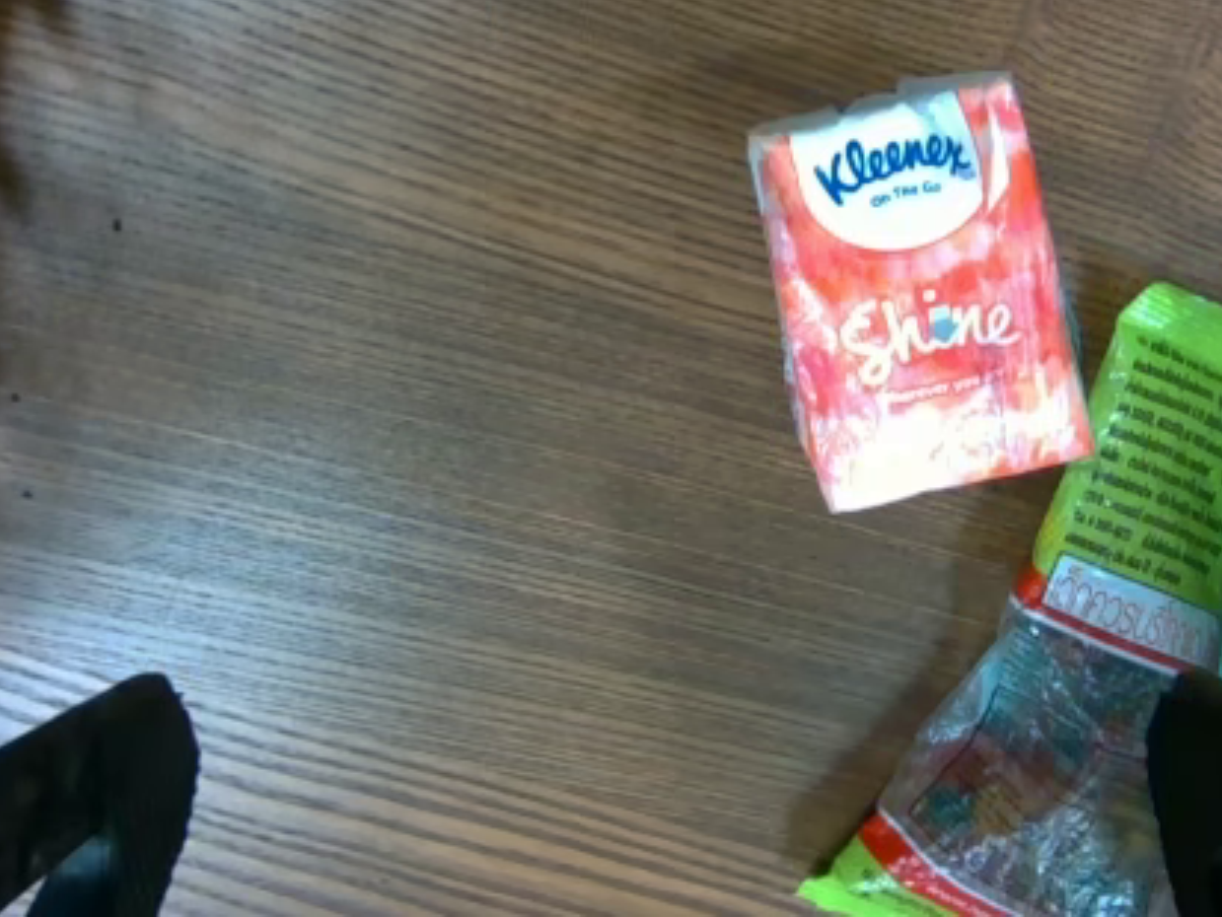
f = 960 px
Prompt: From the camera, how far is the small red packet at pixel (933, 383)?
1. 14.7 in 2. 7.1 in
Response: 2.

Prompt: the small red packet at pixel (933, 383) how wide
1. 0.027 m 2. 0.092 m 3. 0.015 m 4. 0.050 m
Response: 4.

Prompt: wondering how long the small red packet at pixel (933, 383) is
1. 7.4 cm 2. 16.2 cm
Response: 1.

